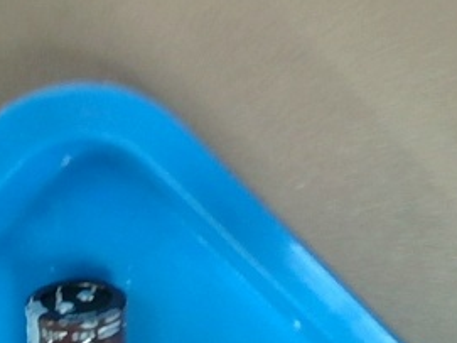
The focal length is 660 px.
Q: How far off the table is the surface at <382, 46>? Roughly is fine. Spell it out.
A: Zero inches
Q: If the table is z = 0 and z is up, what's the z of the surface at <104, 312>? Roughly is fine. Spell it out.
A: One inch
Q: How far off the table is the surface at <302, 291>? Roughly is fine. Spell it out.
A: One inch
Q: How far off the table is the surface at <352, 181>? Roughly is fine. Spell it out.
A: Zero inches
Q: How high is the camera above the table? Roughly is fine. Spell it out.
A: Eight inches
